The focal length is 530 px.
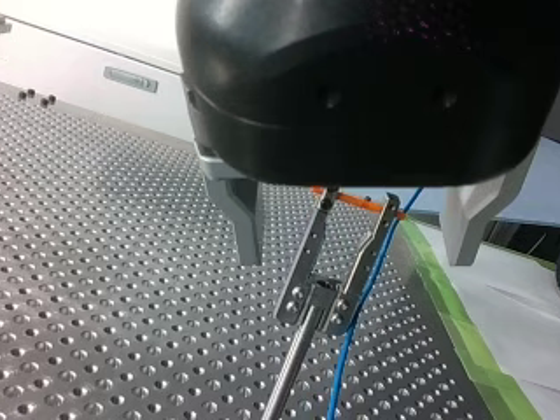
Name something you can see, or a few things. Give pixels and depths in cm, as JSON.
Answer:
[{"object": "orange-tipped clip", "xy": [305, 263], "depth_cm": 20.9}]

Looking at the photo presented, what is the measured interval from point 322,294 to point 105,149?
531mm

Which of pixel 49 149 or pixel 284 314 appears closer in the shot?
pixel 284 314

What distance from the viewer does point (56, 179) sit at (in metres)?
0.546

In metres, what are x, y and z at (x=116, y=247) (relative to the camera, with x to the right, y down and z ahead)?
(-0.136, 0.032, 0.453)

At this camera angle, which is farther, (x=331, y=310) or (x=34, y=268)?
(x=34, y=268)

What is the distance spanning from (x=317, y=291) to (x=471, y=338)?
34.9 cm

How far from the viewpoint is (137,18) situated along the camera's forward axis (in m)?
1.153

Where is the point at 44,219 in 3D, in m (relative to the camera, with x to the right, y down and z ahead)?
(-0.197, 0.008, 0.462)

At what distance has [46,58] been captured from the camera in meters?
1.151

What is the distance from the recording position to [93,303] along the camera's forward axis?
37.0 cm

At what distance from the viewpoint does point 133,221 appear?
1.672ft

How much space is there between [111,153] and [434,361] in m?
0.453

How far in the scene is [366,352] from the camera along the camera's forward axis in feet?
1.385

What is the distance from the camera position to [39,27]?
112.5cm

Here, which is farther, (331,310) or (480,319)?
(480,319)

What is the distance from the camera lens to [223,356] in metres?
0.358

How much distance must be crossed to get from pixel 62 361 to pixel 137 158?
16.06 inches
